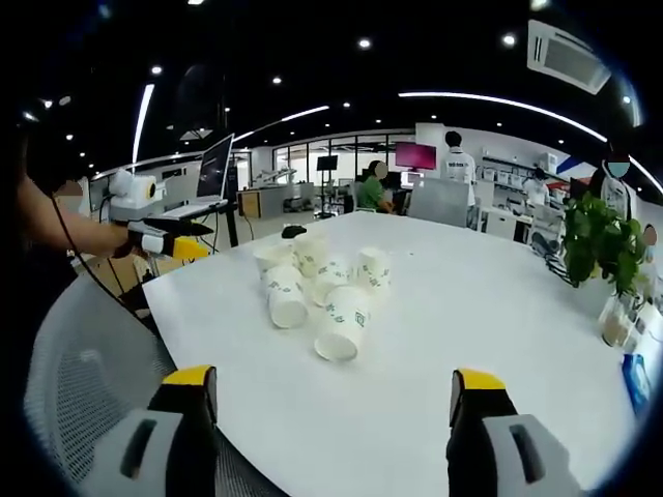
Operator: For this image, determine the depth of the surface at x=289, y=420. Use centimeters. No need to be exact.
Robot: 18 cm
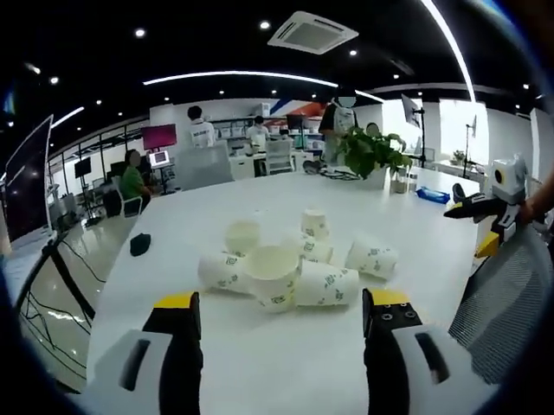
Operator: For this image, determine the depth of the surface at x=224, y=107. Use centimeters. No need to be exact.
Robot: 474 cm
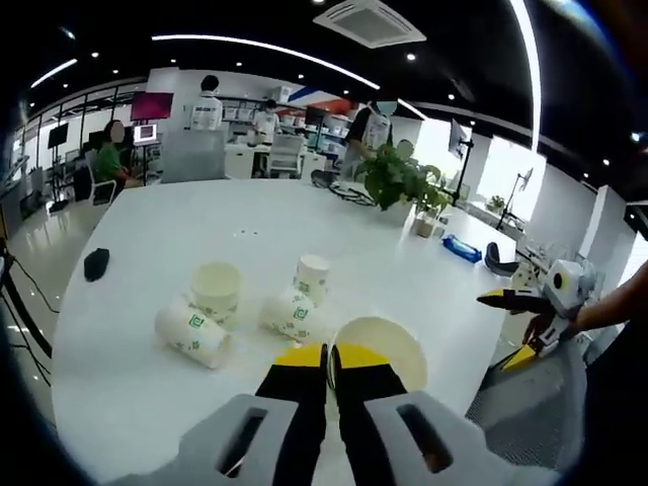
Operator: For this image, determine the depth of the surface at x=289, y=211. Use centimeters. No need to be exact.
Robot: 74 cm
